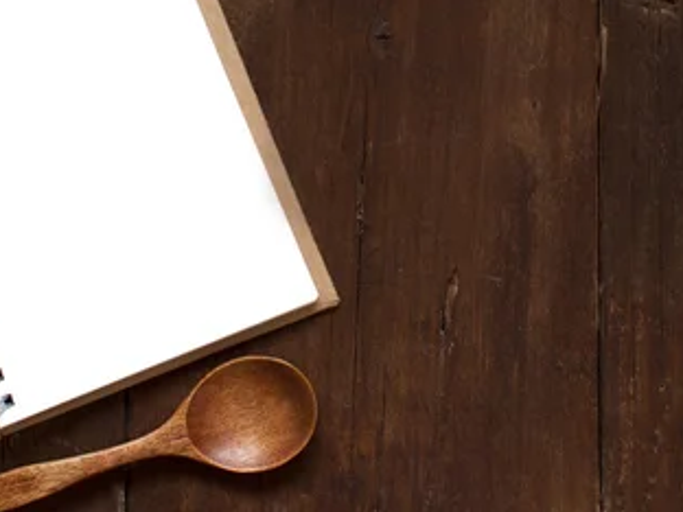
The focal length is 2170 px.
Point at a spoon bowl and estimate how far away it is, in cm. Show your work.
Location: (250, 414)
Endpoints: (187, 434), (316, 397)
Span in pixels = √((316 - 187)² + (434 - 397)²) = 134 px
Actual span ≈ 4.6 cm
Distance = focal length × actual span / span in pixels = 2170 × 4.6 / 134 = 74.5 cm
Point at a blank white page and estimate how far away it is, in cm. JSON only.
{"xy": [79, 136], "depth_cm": 73.3}
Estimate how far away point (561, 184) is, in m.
0.753
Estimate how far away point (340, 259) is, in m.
0.750
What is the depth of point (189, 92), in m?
0.736
